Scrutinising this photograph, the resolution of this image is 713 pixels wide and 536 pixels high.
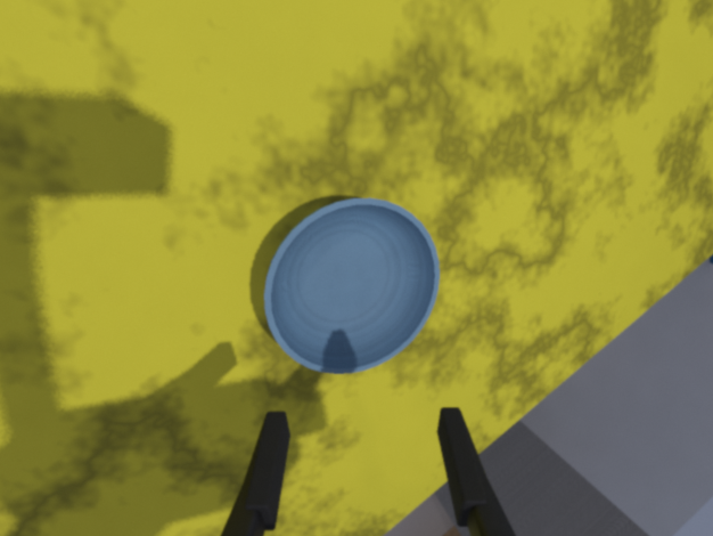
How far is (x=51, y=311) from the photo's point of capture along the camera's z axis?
158 mm

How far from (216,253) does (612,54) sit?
26.8 cm

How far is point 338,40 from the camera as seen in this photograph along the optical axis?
0.545 ft

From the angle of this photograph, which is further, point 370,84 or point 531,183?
point 531,183

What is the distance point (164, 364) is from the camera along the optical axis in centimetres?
18.3

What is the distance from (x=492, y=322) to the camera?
0.258 meters

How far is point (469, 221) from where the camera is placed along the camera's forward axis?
224 mm

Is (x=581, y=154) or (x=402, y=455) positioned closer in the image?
(x=581, y=154)

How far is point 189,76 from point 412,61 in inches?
4.21

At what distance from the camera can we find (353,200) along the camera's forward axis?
164 millimetres

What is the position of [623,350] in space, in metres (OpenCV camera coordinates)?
(1.503, 0.465, 2.001)

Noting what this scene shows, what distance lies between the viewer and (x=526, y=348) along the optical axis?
0.921 ft

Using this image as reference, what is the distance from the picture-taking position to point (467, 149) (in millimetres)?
208

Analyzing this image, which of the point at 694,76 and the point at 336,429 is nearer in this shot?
the point at 336,429

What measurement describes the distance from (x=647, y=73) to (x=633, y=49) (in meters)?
0.022

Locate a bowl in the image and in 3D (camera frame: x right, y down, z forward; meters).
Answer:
(351,285), at (-0.003, 0.010, 0.203)

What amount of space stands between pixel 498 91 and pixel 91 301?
23.7 cm

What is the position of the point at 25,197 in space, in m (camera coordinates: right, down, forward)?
(-0.132, -0.028, 0.143)
